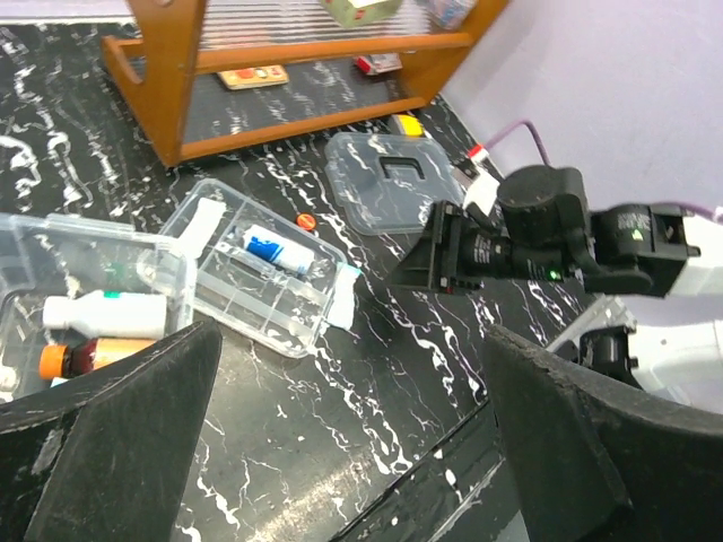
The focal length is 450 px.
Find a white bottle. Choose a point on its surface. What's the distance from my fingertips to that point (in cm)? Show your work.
Where the fingertips would meet: pixel (347, 330), depth: about 14.9 cm
White bottle: pixel (102, 313), depth: about 39.5 cm
Ahead = object depth - fingertip depth = 39.5 - 14.9 = 24.6 cm
Right of the fingertips: about -22.4 cm
Down from the fingertips: about 1.6 cm
Straight-line distance = sqrt(ahead^2 + right^2 + down^2) = sqrt(24.6^2 + (-22.4)^2 + 1.6^2) = 33.3 cm
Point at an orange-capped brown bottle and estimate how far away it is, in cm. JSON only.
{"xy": [61, 361], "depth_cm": 37.2}
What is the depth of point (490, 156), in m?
0.89
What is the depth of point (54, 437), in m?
0.07
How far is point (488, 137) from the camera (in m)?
0.88
